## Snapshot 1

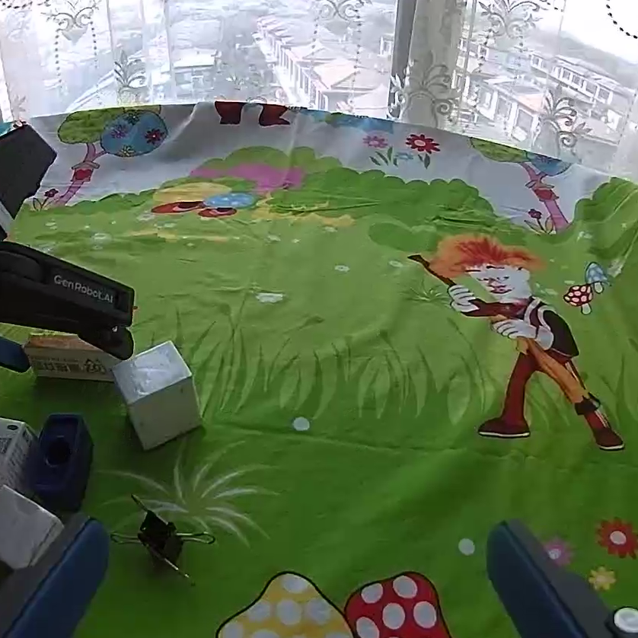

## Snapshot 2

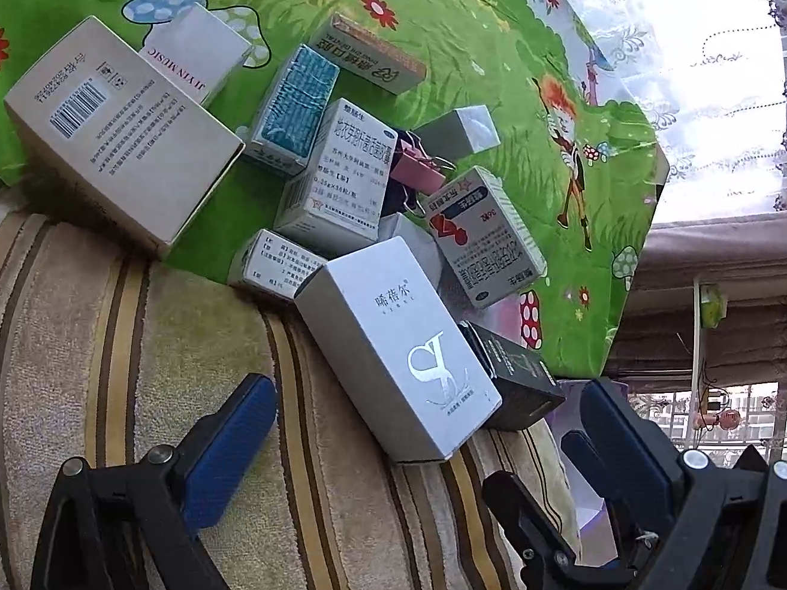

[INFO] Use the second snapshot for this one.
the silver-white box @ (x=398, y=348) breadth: 5cm
